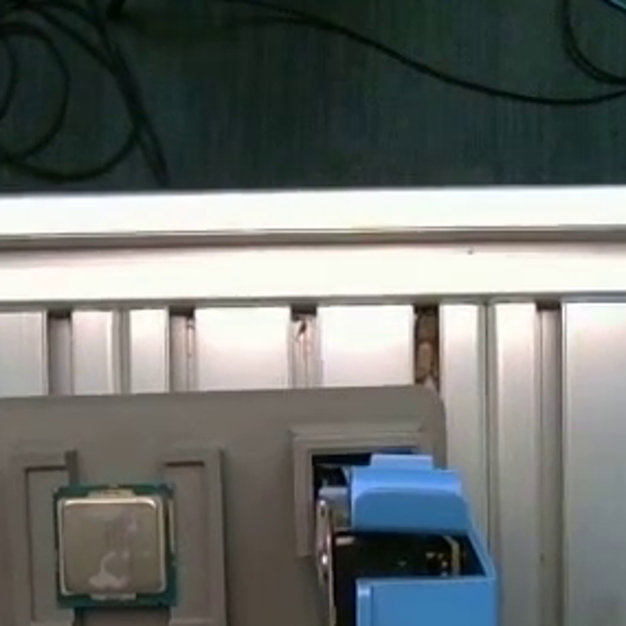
**Question:** Let's figure out how wide the processor chip is. Tell me briefly.
**Answer:** About 0.034 m across.

**Question:** Find the distance between the processor chip and the camera. Answer in a sentence.
**Answer:** I'd estimate 0.264 m.

